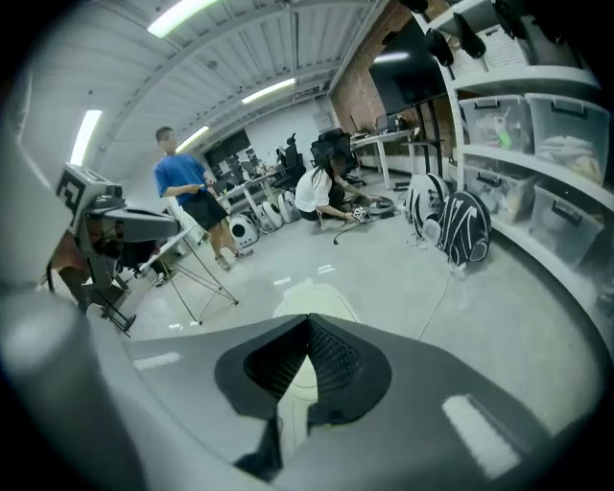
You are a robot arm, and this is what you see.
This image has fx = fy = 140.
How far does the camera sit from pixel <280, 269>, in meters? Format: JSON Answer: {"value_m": 1.24}
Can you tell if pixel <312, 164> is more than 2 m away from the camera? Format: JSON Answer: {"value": true}
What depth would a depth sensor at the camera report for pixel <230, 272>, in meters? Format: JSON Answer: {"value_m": 1.51}
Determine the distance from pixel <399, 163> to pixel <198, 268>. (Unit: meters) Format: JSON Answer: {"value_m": 3.73}
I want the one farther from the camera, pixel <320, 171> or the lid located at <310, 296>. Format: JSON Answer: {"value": "pixel <320, 171>"}
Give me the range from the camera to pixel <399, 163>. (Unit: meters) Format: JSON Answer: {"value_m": 2.02}
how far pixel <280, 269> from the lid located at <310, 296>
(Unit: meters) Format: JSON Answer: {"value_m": 0.44}
